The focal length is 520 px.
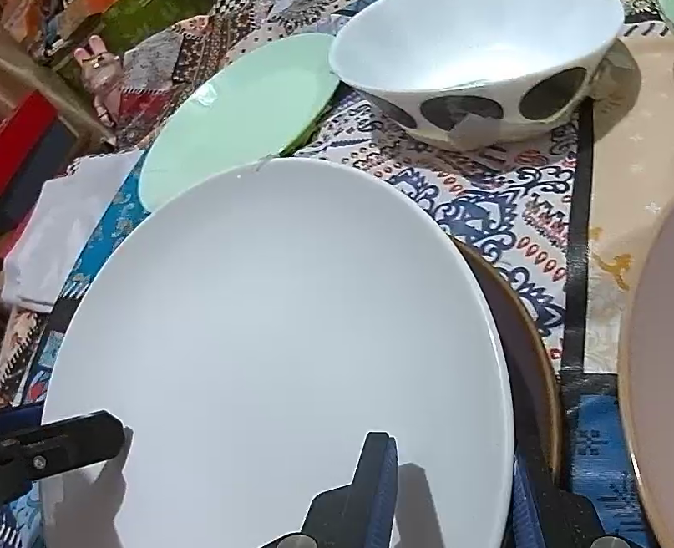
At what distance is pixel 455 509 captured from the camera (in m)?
0.104

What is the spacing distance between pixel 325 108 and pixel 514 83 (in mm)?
150

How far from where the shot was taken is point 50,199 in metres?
0.835

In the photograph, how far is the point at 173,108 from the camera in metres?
0.928

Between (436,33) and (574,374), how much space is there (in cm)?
20.8

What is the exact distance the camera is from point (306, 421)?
15.1 cm

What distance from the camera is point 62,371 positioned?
7.82 inches

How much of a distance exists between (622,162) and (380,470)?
151 mm

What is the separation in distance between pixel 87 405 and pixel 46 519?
51 mm

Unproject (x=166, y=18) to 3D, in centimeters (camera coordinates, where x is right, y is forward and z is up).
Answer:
(-59.1, 148.7, 83.0)

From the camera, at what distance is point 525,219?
0.578 feet

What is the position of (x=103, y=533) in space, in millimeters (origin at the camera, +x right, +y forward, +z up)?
(-93, 164, -92)

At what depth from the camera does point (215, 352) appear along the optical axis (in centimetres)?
18.2

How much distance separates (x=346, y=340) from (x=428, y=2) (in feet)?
0.698

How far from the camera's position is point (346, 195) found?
159 mm

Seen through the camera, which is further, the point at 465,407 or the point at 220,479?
the point at 220,479

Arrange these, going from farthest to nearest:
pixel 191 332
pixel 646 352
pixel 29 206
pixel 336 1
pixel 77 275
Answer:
pixel 29 206 > pixel 336 1 > pixel 77 275 > pixel 191 332 > pixel 646 352

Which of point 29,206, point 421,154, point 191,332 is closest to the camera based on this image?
point 191,332

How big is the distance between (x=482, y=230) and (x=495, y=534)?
4.60 inches

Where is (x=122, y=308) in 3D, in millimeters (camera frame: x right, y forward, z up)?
(-90, 202, -12)

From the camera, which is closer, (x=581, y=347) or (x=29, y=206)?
(x=581, y=347)

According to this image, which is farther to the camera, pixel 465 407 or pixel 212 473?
pixel 212 473

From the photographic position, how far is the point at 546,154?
200 mm
